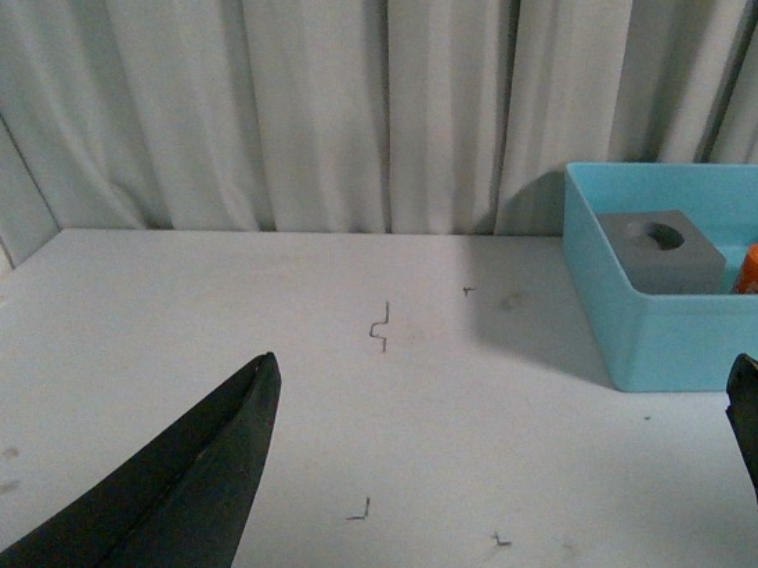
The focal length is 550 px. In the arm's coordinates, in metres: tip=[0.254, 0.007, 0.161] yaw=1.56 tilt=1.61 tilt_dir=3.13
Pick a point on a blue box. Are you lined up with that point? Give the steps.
Blue box: at (661, 340)
Spot straight below the gripper: below the image
Error right in the image ≈ 0.161 m
Error up in the image ≈ 0.248 m
Image right, in the arm's axes = (cos(yaw), sin(yaw)) = (cos(1.56), sin(1.56)) = (0.011, 1.000)
Image up, in the arm's axes = (-sin(yaw), cos(yaw)) = (-1.000, 0.011)
Move = error right × image right + error up × image up = 0.161 × (0.011, 1.000) + 0.248 × (-1.000, 0.011) = (-0.246, 0.164) m
New position = tip + move = (0.254, 0.007) + (-0.246, 0.164) = (0.008, 0.171) m
Distance to move = √((-0.246)² + 0.164²) = 0.296 m
Lined up (within 0.02 m)? 0.296 ≥ 0.02, so no
